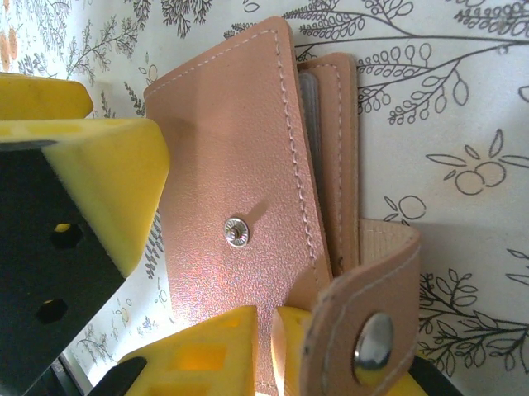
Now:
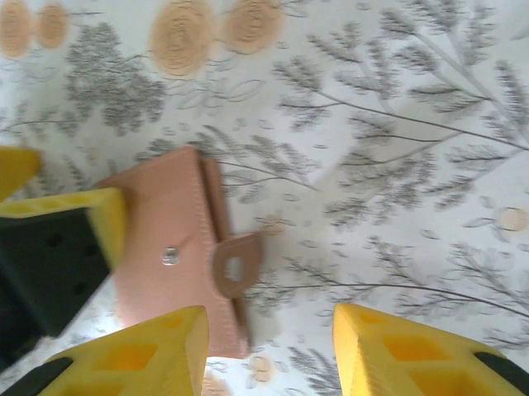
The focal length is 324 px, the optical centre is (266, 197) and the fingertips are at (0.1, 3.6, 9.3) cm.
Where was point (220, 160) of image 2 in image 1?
[351, 35]
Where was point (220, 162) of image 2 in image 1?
[351, 39]
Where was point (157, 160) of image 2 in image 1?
[216, 50]
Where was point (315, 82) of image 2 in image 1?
out of view
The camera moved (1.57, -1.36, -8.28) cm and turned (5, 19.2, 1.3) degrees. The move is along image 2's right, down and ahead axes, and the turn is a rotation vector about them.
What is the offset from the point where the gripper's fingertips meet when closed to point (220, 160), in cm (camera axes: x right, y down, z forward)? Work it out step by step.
In image 1: (351, 35)
Lens distortion: small
Without the rotation = (351, 35) rotated by (-5, -19.2, -1.3) degrees = (236, 72)
Disparity in y = 72 - 160 = -88 px
Pixels from centre = 72 - 197 = -125 px
Depth = (focal length * move down - pixels from centre * move ahead) / disparity = (324 * (-1.36) - (-125) * (-8.28)) / (-88) = (-440.64 - 1035) / (-88) = -1475.64 / (-88) = 16.8 cm
Right of the camera = (x - centre x) * depth / focal length = (220 - 266) * 16.8 / 324 = -2.4 cm
Down from the camera = (y - centre y) * depth / focal length = (160 - 197) * 16.8 / 324 = -1.9 cm
Offset = (right, down, depth) - fingertips = (-2.4, -1.9, 16.8) - (0.1, 3.6, 9.3) = (-2.5, -5.5, 7.5) cm
Between the fingers? no
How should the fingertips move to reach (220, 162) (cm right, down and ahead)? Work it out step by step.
In image 1: (351, 39)
Lens distortion: small
Without the rotation = (351, 39) rotated by (-5, -19.2, -1.3) degrees = (236, 76)
Disparity in y = 76 - 162 = -86 px
Pixels from centre = 76 - 197 = -121 px
Depth = (focal length * move down - pixels from centre * move ahead) / disparity = (324 * (-1.36) - (-121) * (-8.28)) / (-86) = (-440.64 - 1001.88) / (-86) = -1442.52 / (-86) = 16.8 cm
Right of the camera = (x - centre x) * depth / focal length = (220 - 266) * 16.8 / 324 = -2.4 cm
Down from the camera = (y - centre y) * depth / focal length = (162 - 197) * 16.8 / 324 = -1.8 cm
Offset = (right, down, depth) - fingertips = (-2.4, -1.8, 16.8) - (0.1, 3.6, 9.3) = (-2.5, -5.4, 7.5) cm
Between the fingers? no
